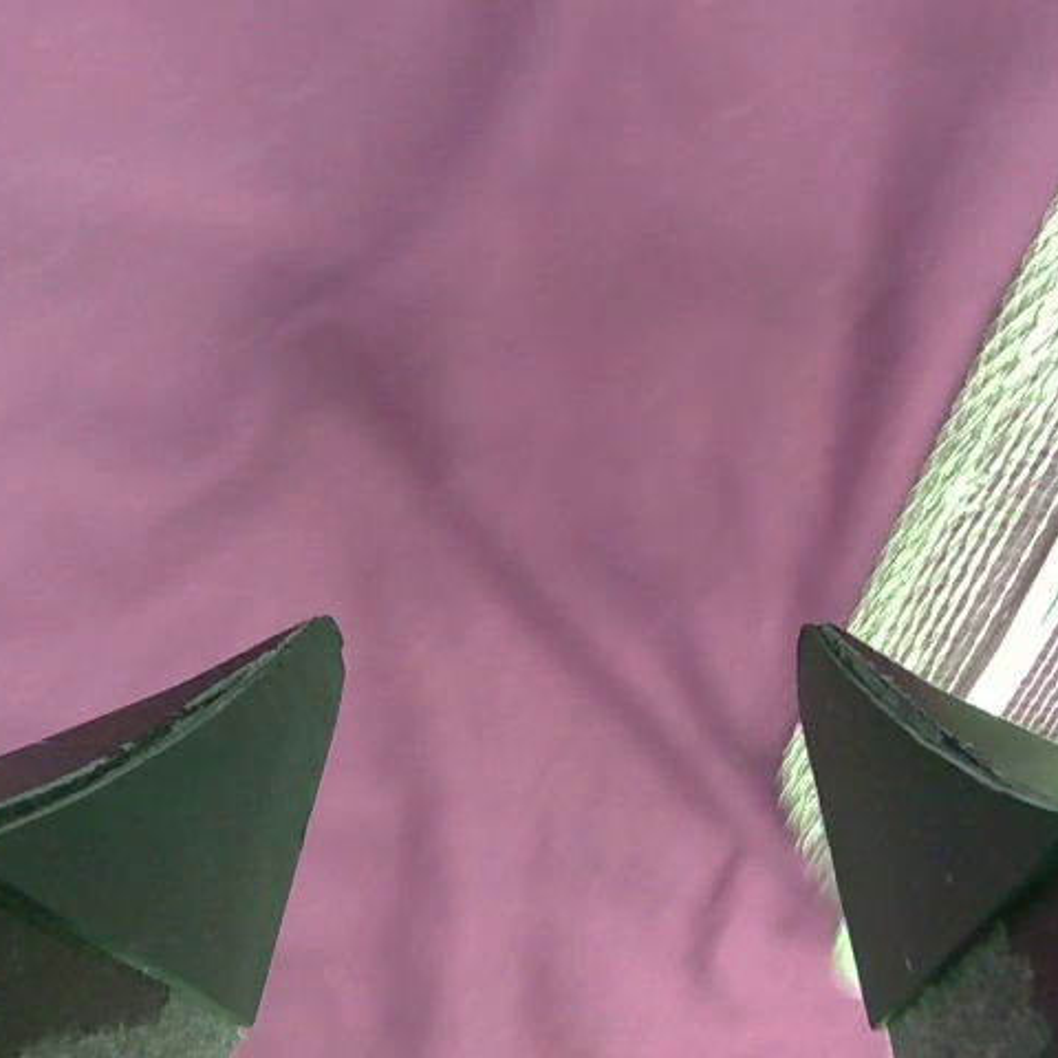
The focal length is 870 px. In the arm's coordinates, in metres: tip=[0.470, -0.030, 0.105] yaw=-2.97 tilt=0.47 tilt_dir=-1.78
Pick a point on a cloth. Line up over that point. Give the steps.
Cloth: pixel (530, 340)
Going straight down, the gripper lands at: (523, 461)
Error right in the picture ~ 0.002 m
Error up in the picture ~ 0.031 m
Picture right, in the arm's axes = (cos(yaw), sin(yaw)) = (cos(-2.97), sin(-2.97)) = (-0.985, -0.171)
Picture up, in the arm's axes = (-sin(yaw), cos(yaw)) = (0.171, -0.985)
Move = error right * picture right + error up * picture up = 0.002 * (-0.985, -0.171) + 0.031 * (0.171, -0.985) = (0.003, -0.031) m
Target = tip + move = (0.470, -0.030) + (0.003, -0.031) = (0.473, -0.061) m
Distance to move = sqrt(0.003**2 + (-0.031)**2) = 0.031 m
Lined up before moving (within 0.02 m)? 0.031 >= 0.02, so no
